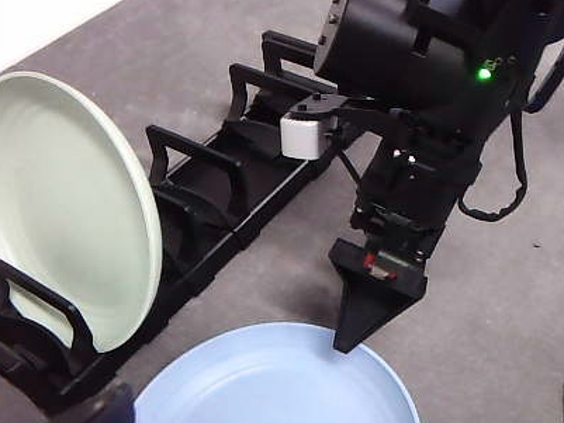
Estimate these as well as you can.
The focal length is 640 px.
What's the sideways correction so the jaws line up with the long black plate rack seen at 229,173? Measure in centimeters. left 10.0 cm
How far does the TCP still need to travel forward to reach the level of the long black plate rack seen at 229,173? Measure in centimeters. 40.6 cm
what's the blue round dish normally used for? it's normally used for serving or eating food.
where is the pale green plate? it's standing upright in the black rack.
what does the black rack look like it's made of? probably black plastic
